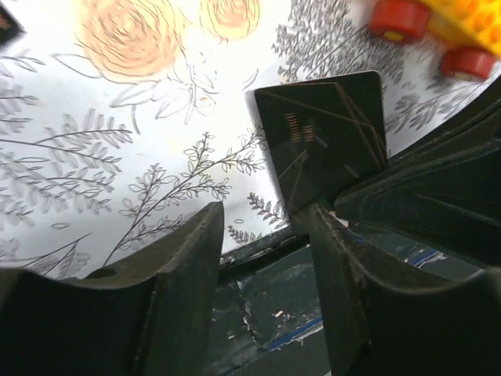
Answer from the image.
Is the 1 inch finger gap wide enough to fit the credit card? (Y/N)

N

Which way must the credit card move to reach the yellow brick toy, left or right?

right

If the yellow brick toy is your reference, is the credit card up or down in this image?

down

